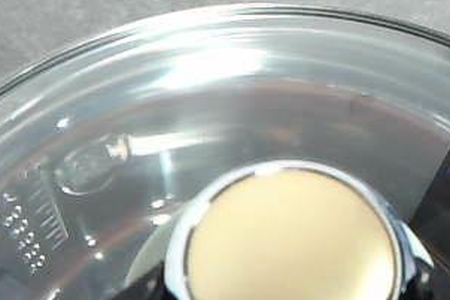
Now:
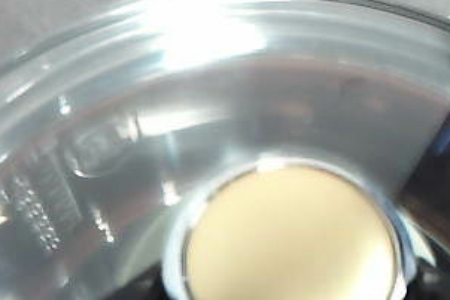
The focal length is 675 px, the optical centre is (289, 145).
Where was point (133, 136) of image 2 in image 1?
[123, 154]
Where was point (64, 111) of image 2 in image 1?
[56, 127]
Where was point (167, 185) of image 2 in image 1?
[156, 204]
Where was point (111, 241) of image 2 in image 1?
[99, 257]
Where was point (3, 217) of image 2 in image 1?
out of view
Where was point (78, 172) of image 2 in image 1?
[66, 189]
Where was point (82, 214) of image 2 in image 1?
[69, 231]
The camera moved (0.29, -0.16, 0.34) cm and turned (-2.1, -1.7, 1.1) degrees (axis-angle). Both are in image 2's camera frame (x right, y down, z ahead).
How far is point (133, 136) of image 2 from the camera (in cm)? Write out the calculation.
Same point in image 1: (123, 154)
Lens distortion: small
Corrected for the turn = (123, 154) rotated by (2.1, 1.7, -1.1) degrees = (144, 132)
Shift in x = 144 - 133 = 11 px
Pixels from centre = 144 - 289 = -145 px
Depth = (focal length · move right - pixels from centre · move ahead) / shift = (675 · 0.29 - (-145) · 0.34) / 11 = (195.75 - (-49.3)) / 11 = 245.05 / 11 = 22.3 cm
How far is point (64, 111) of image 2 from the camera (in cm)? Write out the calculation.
Same point in image 1: (56, 127)
Lens distortion: small
Corrected for the turn = (56, 127) rotated by (2.1, 1.7, -1.1) degrees = (77, 107)
Shift in x = 77 - 64 = 13 px
Pixels from centre = 77 - 289 = -212 px
Depth = (focal length · move right - pixels from centre · move ahead) / shift = (675 · 0.29 - (-212) · 0.34) / 13 = (195.75 - (-72.08)) / 13 = 267.83 / 13 = 20.6 cm
